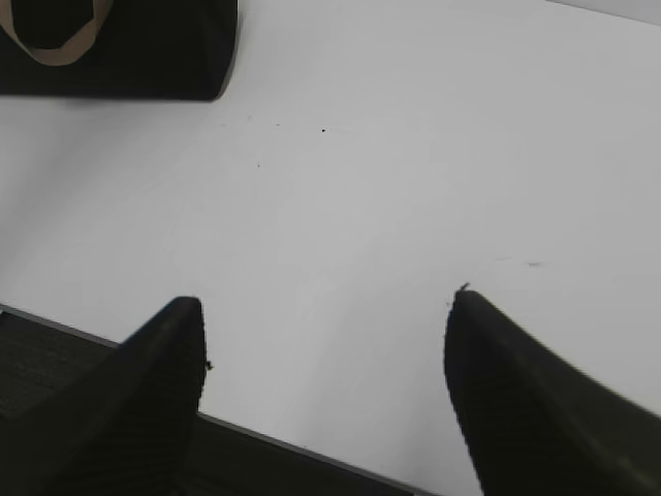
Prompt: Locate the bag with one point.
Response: column 123, row 51

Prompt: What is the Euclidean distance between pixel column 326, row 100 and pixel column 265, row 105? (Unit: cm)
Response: Approximately 5.9 cm

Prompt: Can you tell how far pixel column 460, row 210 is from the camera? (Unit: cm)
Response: Approximately 42.0 cm

